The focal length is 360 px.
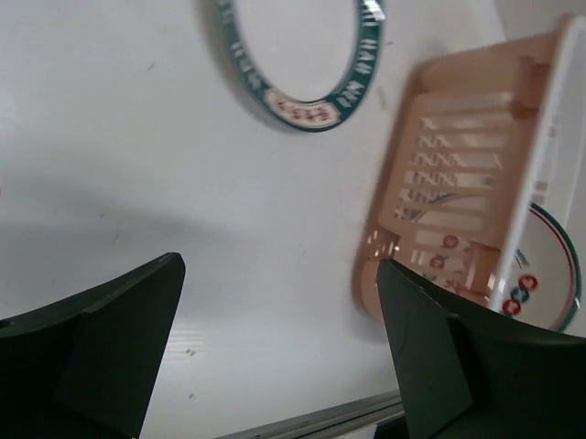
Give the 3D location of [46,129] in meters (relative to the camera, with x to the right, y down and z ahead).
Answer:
(-0.130, -0.049, 0.187)

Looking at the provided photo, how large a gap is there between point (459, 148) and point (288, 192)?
0.192m

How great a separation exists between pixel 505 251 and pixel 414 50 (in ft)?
0.920

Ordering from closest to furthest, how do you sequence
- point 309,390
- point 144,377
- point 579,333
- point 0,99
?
point 144,377
point 0,99
point 309,390
point 579,333

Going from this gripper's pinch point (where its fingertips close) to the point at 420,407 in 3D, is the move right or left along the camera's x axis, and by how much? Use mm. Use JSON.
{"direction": "right", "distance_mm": 42}

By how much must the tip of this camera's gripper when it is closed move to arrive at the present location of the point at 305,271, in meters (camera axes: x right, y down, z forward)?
(0.019, 0.033, 0.223)

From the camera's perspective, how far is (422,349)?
0.098 m

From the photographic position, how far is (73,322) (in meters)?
0.079

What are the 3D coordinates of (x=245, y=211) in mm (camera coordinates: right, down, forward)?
(-39, -9, 300)

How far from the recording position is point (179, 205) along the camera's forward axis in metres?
0.254

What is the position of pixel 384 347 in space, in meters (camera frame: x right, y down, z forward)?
(0.138, 0.190, 0.543)

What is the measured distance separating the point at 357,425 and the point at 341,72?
47.8cm

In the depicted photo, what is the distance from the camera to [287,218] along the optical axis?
1.111ft

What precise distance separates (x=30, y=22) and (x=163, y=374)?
0.236 meters

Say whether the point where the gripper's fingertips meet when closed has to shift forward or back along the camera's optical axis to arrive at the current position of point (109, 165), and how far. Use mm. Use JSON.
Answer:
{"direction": "forward", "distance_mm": 64}

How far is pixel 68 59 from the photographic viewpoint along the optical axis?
188 mm

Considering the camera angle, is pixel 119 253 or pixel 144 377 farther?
pixel 119 253

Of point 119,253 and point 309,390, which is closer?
point 119,253

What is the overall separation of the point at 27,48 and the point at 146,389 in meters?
0.174

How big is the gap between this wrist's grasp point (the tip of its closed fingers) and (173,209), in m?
0.130

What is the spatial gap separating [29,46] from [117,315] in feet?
0.526

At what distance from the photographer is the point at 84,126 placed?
0.655ft

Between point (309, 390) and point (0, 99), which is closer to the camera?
point (0, 99)

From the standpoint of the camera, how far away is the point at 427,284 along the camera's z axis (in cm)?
10.9

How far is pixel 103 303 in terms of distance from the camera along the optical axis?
9.2cm

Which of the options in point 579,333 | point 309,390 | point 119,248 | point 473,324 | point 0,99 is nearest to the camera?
point 473,324

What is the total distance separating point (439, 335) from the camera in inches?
3.42
